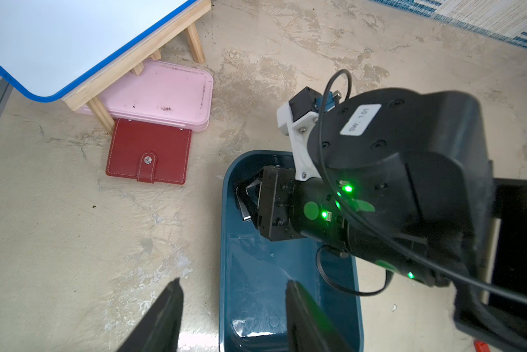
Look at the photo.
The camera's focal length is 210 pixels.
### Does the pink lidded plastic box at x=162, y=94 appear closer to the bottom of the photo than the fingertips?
No.

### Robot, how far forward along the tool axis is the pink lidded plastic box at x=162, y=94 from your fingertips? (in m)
I'd say 0.257 m.

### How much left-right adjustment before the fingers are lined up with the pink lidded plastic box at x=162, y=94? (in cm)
Best guess: 10.6 cm to the left.

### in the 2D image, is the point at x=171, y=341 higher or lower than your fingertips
In the 2D image, the point at x=171, y=341 appears lower than the fingertips.

